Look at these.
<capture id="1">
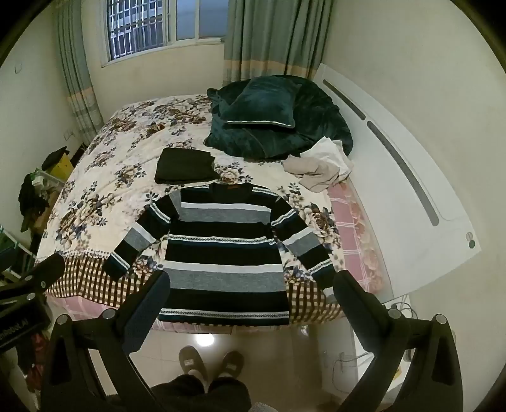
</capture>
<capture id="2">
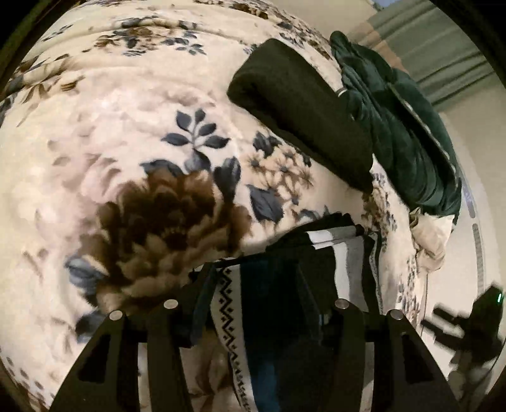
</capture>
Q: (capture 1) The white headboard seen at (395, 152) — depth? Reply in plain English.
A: The z-distance from the camera to the white headboard seen at (395, 152) is 73.4 centimeters.
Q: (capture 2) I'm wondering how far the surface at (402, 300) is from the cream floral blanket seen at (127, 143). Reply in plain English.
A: The cream floral blanket seen at (127, 143) and the surface at (402, 300) sit about 69.2 centimeters from each other.
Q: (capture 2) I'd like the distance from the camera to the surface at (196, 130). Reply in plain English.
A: Looking through the camera, the surface at (196, 130) is about 17.6 centimeters away.
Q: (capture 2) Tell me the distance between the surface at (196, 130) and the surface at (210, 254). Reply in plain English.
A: Taking depth into account, the surface at (196, 130) and the surface at (210, 254) are 12.2 centimeters apart.
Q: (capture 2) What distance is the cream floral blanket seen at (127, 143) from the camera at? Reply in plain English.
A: The cream floral blanket seen at (127, 143) is at a depth of 13.3 centimeters.
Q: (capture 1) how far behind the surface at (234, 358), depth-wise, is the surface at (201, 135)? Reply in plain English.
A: The distance from the camera to the surface at (201, 135) exceeds that to the surface at (234, 358) by 36.4 centimeters.
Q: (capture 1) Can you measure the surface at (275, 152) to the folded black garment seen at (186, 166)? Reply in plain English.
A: The distance from the surface at (275, 152) to the folded black garment seen at (186, 166) is 47.9 centimeters.
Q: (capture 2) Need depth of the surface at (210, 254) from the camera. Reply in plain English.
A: The surface at (210, 254) has a depth from the camera of 16.2 centimeters.
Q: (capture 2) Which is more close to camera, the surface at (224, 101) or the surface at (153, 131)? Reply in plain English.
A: Of the surface at (153, 131) and the surface at (224, 101), the one nearer the lens is the surface at (153, 131).
